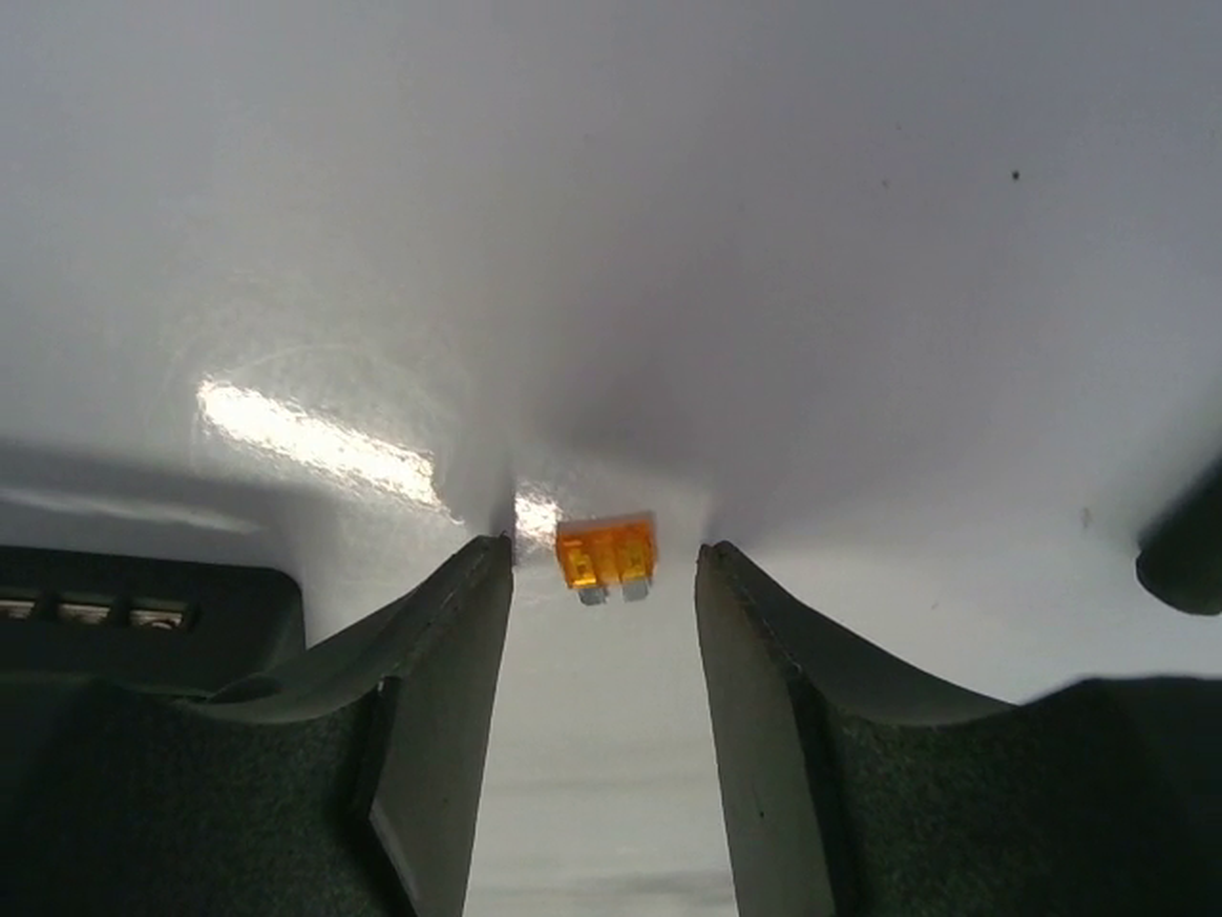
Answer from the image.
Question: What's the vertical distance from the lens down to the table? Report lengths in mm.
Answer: It's 121 mm up.

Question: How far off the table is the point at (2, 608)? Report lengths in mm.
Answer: Its height is 18 mm.

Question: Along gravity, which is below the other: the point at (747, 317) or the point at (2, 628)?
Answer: It's the point at (747, 317).

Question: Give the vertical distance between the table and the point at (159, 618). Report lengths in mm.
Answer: It's 17 mm up.

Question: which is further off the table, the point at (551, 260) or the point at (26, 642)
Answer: The point at (26, 642) is higher.

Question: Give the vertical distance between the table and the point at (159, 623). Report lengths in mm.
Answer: Its height is 19 mm.

